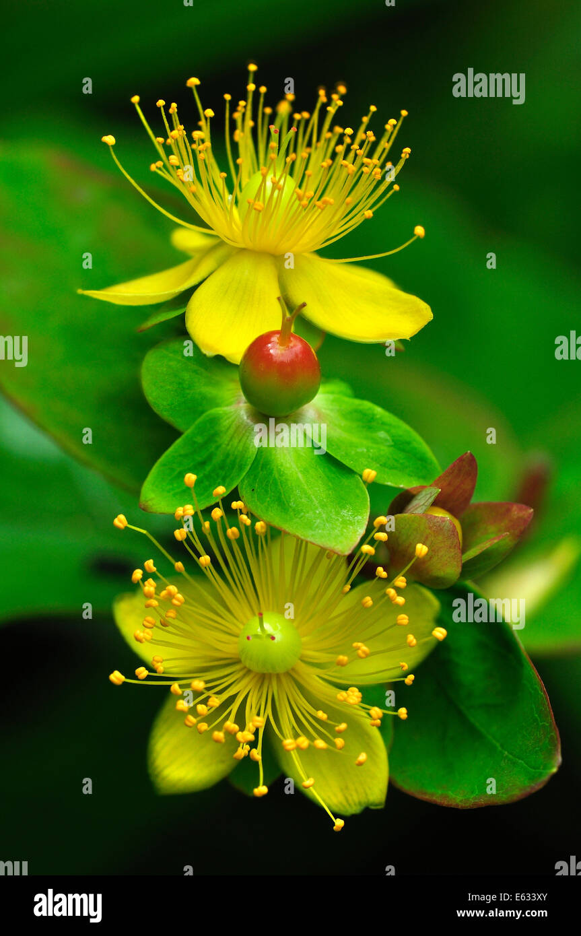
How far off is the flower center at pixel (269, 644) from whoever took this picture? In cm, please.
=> Depth: 13 cm.
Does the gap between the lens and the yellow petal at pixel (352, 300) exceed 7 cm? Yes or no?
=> Yes.
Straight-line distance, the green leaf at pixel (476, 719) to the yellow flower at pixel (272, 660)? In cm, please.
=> About 2 cm apart.
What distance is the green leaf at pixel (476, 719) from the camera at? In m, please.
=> Close to 0.13 m.
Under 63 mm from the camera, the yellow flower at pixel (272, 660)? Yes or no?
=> No.
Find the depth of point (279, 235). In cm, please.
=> About 14 cm.
